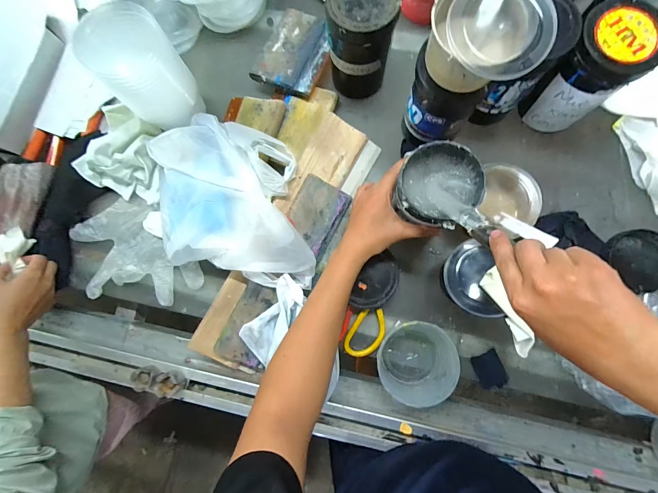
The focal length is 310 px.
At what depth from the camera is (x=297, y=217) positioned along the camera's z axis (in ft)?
1.657

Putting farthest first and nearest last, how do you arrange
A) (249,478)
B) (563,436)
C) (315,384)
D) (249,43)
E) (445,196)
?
(249,43)
(563,436)
(445,196)
(315,384)
(249,478)

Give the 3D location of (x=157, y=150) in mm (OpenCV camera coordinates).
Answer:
(-292, -163, 521)

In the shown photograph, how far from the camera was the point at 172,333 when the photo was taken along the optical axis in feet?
1.823

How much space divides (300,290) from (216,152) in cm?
26.2

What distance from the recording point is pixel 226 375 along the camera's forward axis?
533 mm

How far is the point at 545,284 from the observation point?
9.65 inches

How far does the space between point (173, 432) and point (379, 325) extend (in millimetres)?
1310

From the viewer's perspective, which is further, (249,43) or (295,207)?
(249,43)

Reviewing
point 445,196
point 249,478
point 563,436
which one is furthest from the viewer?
point 563,436

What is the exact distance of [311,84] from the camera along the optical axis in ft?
1.845

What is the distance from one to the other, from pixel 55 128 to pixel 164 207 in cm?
28.0

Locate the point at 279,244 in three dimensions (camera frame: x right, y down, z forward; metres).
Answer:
(-0.074, -0.003, 0.461)

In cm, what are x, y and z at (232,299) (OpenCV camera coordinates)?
(-15.9, 8.8, 50.5)

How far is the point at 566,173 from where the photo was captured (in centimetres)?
56.4

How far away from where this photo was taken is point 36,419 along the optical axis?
0.396m

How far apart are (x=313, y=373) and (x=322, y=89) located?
0.491m

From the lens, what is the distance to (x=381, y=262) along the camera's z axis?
51.6cm

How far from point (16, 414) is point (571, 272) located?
61.3 cm

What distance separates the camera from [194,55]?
610 millimetres

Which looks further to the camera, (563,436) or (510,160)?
(510,160)

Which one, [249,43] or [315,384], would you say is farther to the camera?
[249,43]

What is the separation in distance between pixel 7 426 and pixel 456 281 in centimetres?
61.0
